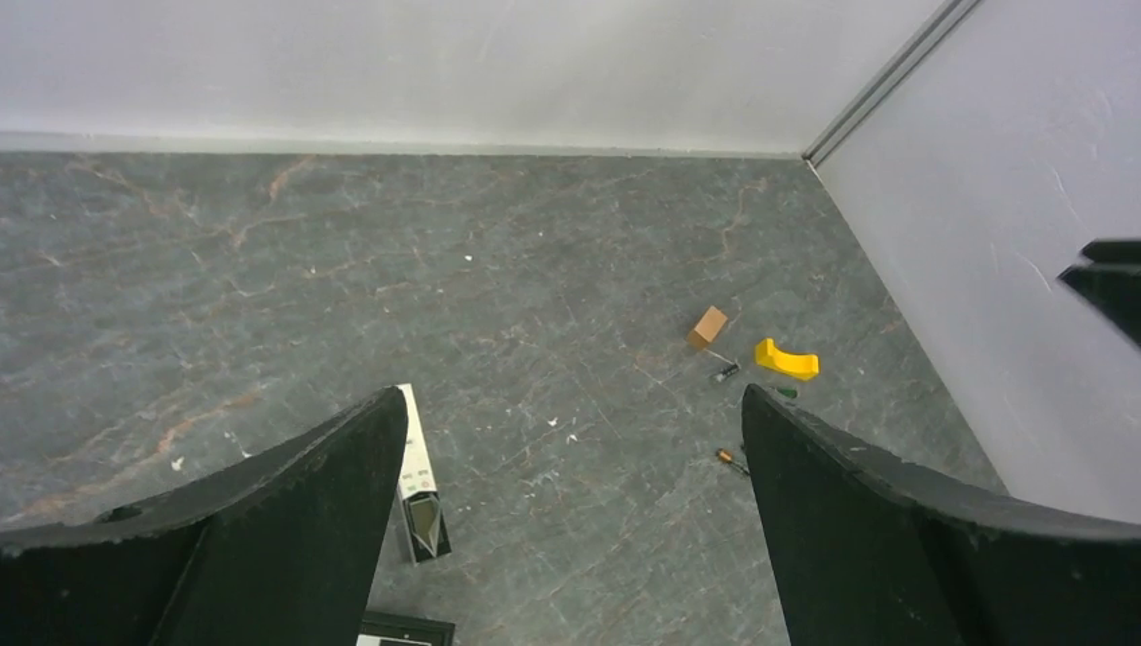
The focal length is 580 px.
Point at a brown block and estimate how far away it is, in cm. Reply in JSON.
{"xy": [703, 333], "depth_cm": 67.3}
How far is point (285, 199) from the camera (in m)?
0.591
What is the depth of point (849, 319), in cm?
81.9
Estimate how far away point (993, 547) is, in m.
0.059
